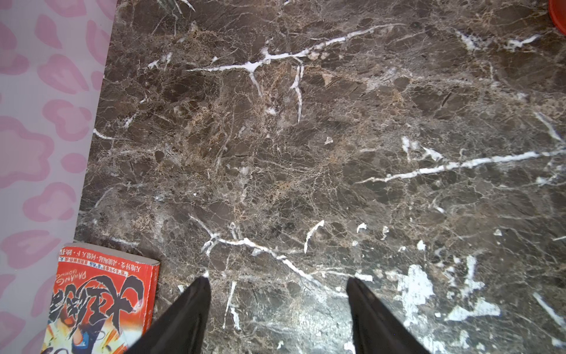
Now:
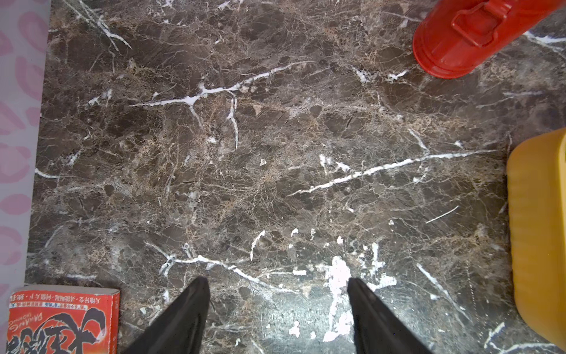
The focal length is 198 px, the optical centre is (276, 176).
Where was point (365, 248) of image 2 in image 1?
[457, 260]
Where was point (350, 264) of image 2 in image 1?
[433, 278]
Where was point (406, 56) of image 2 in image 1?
[537, 17]
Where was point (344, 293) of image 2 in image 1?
[420, 312]
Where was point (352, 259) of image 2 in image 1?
[437, 271]
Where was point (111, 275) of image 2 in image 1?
[152, 245]
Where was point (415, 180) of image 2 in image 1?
[539, 180]
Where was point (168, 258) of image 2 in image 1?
[212, 236]
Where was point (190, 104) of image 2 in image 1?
[250, 71]
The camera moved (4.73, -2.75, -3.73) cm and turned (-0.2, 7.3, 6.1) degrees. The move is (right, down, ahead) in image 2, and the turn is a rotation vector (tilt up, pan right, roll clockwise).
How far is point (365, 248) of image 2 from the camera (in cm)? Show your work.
Same point in image 1: (457, 260)
Lens distortion: small
With the camera's turn undone = (457, 260) rotated by (0.2, -7.3, -6.1) degrees = (422, 234)
Shift in x = 422 − 365 = 57 px
Pixels from centre = 422 − 276 = 146 px
Depth = (focal length × move right − pixels from centre × move ahead) / shift = (198 × 4.73 − 146 × (-3.73)) / 57 = (936.54 − (-544.58)) / 57 = 1481.12 / 57 = 26.0 cm
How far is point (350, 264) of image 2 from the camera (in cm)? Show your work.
Same point in image 1: (433, 278)
Lens distortion: small, but non-square pixels can throw off triangulation
Estimated depth ≈ 26.3 cm
